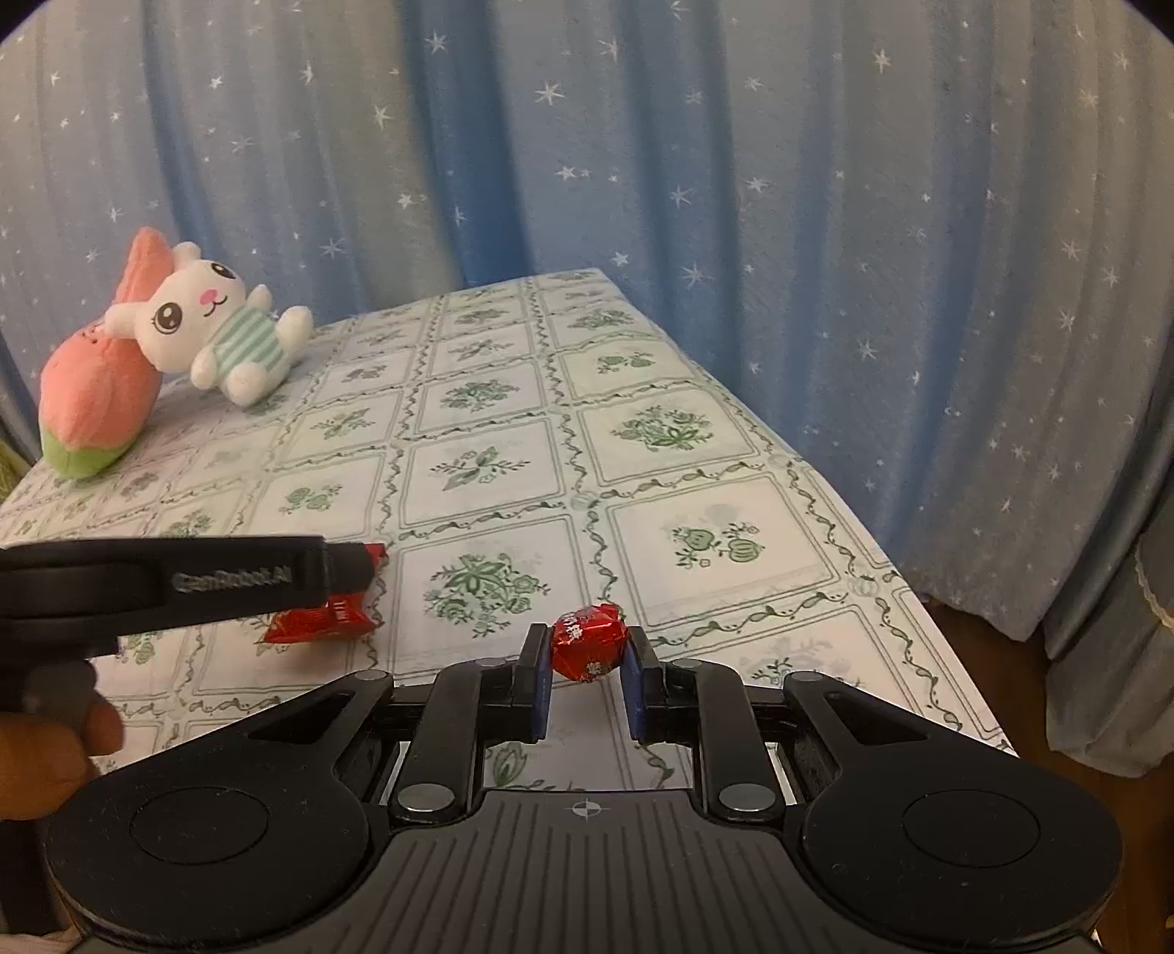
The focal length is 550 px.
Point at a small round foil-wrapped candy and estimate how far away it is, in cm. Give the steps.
Location: (587, 641)
Opposite edges: (589, 606), (589, 682)
Span in the image = 682 - 606 = 76 px
True span: about 1.9 cm
Depth = focal length * true span / span in the image = 550 * 1.9 / 76 = 13.8 cm
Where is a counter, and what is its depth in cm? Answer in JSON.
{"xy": [513, 470], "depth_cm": 28.8}
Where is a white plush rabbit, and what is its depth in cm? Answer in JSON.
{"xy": [219, 330], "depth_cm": 38.2}
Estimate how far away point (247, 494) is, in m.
0.306
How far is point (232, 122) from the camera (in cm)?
48.1
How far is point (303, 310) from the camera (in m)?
0.432
